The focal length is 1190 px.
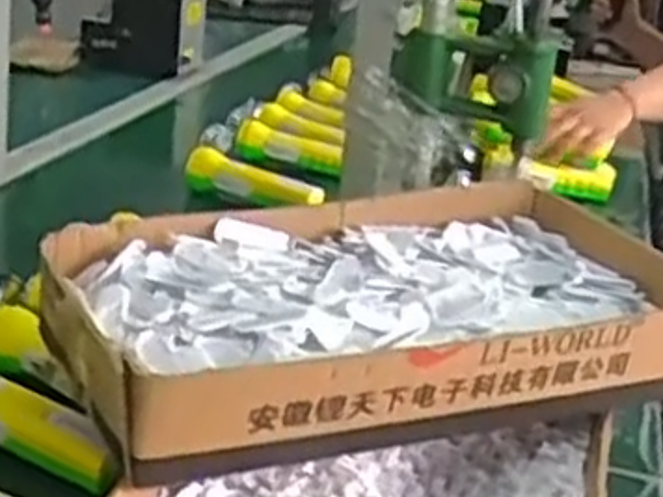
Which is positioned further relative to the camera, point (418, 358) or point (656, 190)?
point (656, 190)

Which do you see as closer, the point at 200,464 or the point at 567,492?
the point at 200,464

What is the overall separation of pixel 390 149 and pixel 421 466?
0.510 m

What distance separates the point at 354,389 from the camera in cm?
70.5

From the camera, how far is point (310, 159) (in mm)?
1629

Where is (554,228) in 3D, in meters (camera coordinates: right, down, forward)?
(0.178, -0.016, 0.956)

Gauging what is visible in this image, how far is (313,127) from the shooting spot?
171.9 centimetres

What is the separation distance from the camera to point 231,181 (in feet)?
4.726

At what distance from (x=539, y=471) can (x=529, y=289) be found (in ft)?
0.465

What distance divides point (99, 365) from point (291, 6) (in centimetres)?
226.9

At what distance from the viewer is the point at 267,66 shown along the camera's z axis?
290.6cm

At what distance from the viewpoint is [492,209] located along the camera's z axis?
965 millimetres

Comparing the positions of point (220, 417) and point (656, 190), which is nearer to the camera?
point (220, 417)

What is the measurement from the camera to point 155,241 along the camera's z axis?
2.792 feet

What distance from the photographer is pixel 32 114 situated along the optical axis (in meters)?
2.112

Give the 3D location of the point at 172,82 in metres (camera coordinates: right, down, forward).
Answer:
(-0.286, -0.297, 2.129)

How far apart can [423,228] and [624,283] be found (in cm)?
15.8

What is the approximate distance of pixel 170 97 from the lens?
7.004 feet

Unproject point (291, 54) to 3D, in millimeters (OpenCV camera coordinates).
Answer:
(-98, -474, 2901)

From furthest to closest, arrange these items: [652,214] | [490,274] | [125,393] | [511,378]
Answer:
[652,214]
[490,274]
[511,378]
[125,393]

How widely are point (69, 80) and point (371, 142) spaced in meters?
0.988

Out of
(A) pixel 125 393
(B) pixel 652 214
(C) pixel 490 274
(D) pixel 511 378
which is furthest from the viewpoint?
(B) pixel 652 214

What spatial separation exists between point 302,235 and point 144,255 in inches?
5.19
